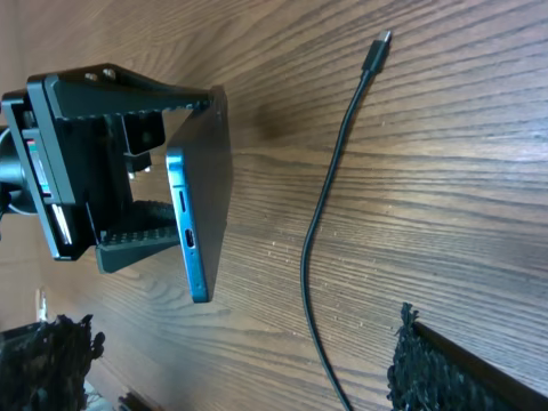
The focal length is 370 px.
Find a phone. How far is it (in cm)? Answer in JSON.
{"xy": [199, 146], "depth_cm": 16.4}
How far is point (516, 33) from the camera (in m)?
0.195
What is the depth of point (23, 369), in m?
0.067
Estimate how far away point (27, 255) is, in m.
0.844
